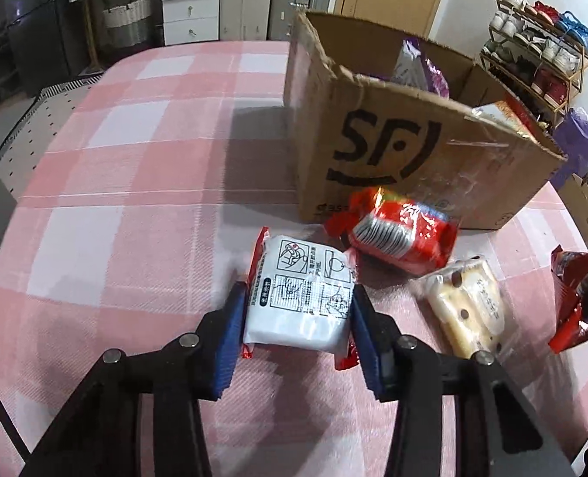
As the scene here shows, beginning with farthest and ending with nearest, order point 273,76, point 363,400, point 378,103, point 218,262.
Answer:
point 273,76
point 218,262
point 363,400
point 378,103

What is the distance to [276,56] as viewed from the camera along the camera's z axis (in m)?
0.347

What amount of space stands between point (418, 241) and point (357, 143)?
0.195 feet

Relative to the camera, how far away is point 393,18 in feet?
6.551

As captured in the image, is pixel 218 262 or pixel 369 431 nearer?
pixel 369 431

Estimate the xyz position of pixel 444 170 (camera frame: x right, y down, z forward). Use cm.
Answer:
(8.8, -3.9, 13.5)

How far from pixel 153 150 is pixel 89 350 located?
0.168 meters

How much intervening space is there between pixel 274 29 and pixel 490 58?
5.291 feet

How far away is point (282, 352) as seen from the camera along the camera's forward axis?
0.436 feet

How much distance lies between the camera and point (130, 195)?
17.3 cm

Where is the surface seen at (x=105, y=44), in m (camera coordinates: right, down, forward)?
(-1.359, -1.345, 1.163)

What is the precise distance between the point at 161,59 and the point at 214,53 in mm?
92

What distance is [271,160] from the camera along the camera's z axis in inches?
8.21

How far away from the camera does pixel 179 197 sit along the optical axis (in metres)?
0.178

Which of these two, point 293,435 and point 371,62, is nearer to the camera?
point 293,435

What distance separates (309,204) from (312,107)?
5.8cm

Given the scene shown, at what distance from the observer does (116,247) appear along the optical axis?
15.0 cm

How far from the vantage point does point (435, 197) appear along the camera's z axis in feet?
0.516

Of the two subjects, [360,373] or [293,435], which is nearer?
[293,435]

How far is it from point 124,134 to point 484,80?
0.380 m

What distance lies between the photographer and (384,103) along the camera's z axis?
0.100 meters

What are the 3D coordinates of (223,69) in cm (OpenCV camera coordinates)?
(-9.6, -22.8, 30.3)

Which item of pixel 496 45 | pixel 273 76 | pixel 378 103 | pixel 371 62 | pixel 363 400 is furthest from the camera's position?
pixel 496 45
